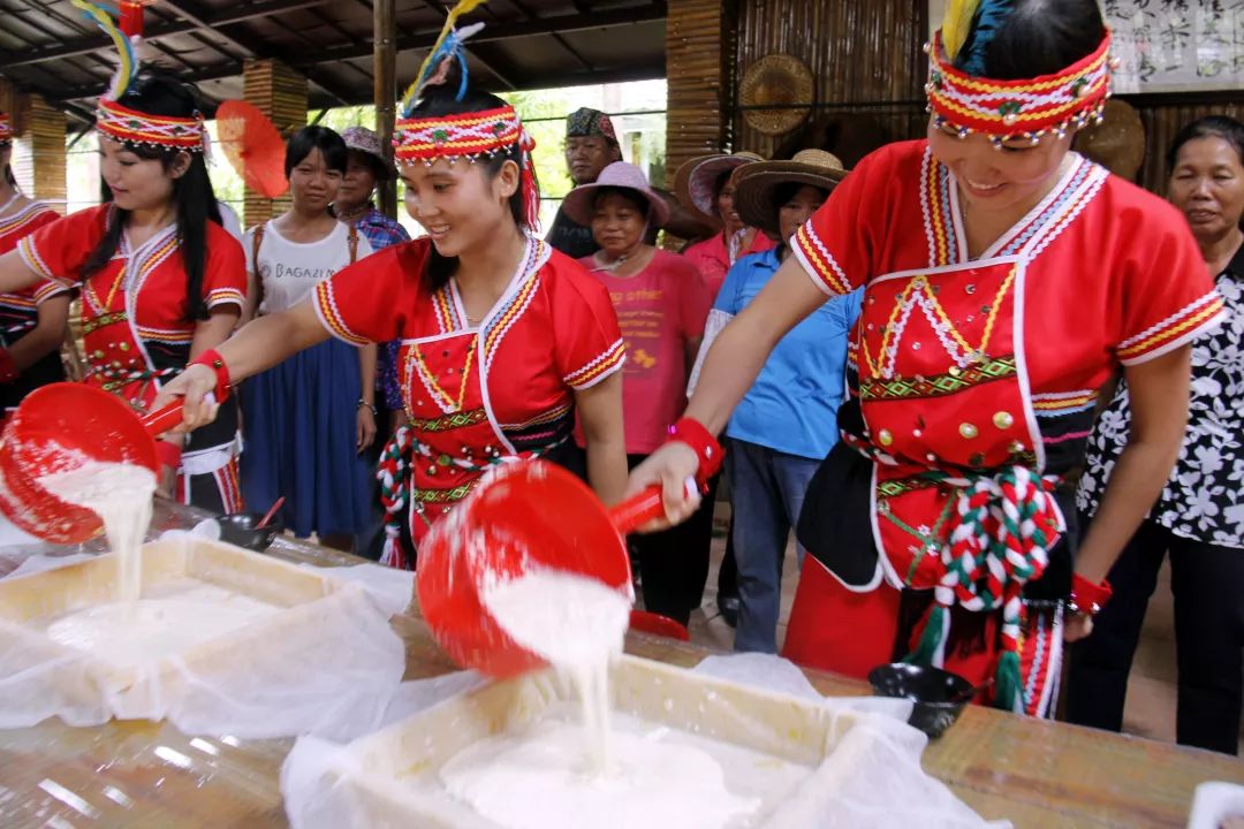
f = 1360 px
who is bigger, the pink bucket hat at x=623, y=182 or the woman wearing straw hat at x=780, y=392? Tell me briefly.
The woman wearing straw hat, at its longest.
